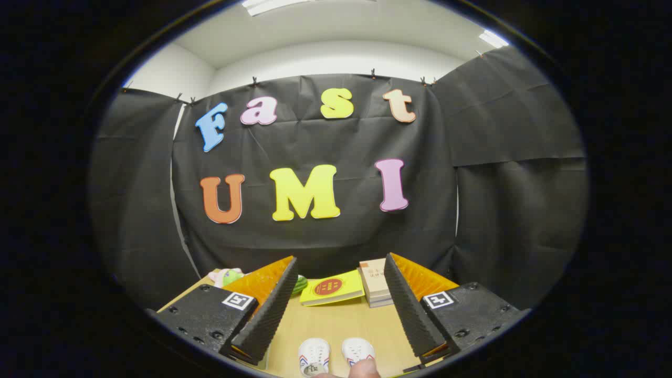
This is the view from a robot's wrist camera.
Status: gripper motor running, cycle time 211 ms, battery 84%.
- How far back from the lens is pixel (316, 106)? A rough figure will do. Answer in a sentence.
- Pixel (316, 106) sits about 833 mm away.
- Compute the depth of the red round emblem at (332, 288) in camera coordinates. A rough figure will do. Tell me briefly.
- Close to 578 mm.
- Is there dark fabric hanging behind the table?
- Yes, dark fabric hangs behind the table.
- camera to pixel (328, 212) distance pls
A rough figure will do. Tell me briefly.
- 833 mm, roughly.
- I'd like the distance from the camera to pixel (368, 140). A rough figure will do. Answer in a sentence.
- Pixel (368, 140) sits about 852 mm away.
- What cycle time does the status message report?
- The status message reports a cycle time of 211 ms.
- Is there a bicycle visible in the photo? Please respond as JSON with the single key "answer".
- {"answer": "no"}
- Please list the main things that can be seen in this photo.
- The photo shows colourful letters on a black curtain, two gripper jaws with square markers, a wooden table, a yellow book or packet, a pale book-like stack, a pair of small white shoes and part of a hand.
